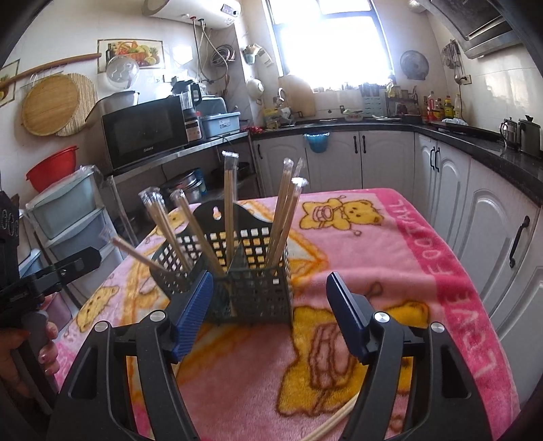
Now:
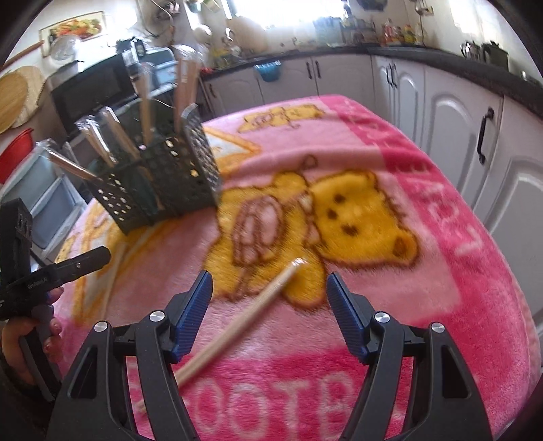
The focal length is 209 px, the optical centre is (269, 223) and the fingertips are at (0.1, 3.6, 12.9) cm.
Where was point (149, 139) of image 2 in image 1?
[232, 252]
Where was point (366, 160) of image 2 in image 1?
[423, 290]
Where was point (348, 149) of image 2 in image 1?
[409, 278]
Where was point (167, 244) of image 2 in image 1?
[240, 353]
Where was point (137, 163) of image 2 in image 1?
[222, 279]
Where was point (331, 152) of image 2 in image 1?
[396, 281]
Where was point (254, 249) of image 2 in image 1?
[329, 376]
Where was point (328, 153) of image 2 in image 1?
[392, 282]
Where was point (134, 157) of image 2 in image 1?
[215, 268]
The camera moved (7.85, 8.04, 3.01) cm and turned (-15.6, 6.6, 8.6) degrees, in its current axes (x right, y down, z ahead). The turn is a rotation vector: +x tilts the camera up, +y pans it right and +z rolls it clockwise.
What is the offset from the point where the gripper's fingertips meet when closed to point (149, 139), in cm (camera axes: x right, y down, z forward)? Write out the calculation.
Same point in image 1: (232, 252)
Lens distortion: too large to triangulate
Estimated depth ≈ 22.1 cm
Right of the camera ≈ -15.4 cm
Down from the camera ≈ -10.8 cm
Offset = (right, down, depth) - fingertips = (-15.4, -10.8, 22.1) - (0.1, 3.6, 12.9) = (-15.5, -14.4, 9.2) cm
Between the fingers? no
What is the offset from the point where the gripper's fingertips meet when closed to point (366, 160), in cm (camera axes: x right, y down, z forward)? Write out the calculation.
Same point in image 1: (423, 290)
Lens distortion: too large to triangulate
Estimated depth ≈ 24.4 cm
Right of the camera ≈ 12.7 cm
Down from the camera ≈ -8.3 cm
Offset = (right, down, depth) - fingertips = (12.7, -8.3, 24.4) - (0.1, 3.6, 12.9) = (12.6, -11.9, 11.5) cm
Between the fingers? no
